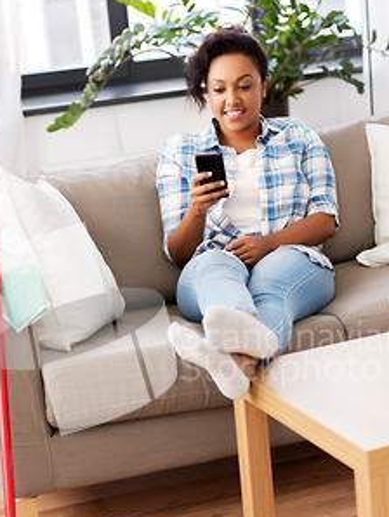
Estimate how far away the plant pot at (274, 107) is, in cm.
319.7
